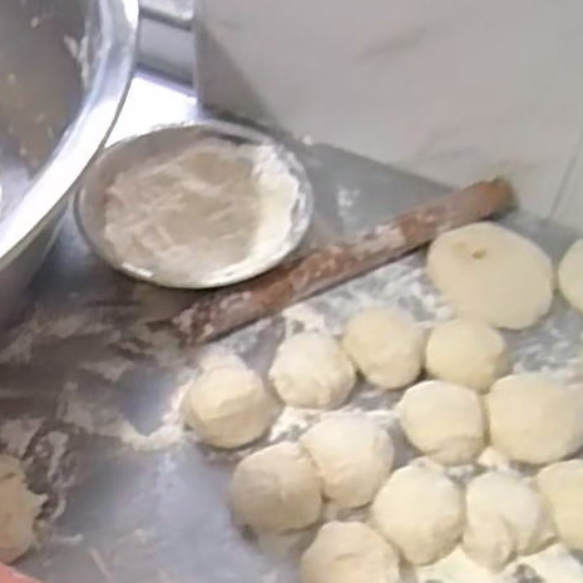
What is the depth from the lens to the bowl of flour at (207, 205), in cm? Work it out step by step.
Opposite edges: (74, 205), (312, 205)
True span across the view: about 18.5 cm
Span in pixels = 312 - 74 = 238 px
Focal length: about 880 px
Depth = focal length * true span / span in pixels = 880 * 18.5 / 238 = 68.4 cm
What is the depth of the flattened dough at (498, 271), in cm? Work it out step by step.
Opposite edges: (428, 275), (555, 275)
True span across the view: about 9.6 cm
Span in pixels = 555 - 428 = 127 px
Depth = focal length * true span / span in pixels = 880 * 9.6 / 127 = 66.5 cm
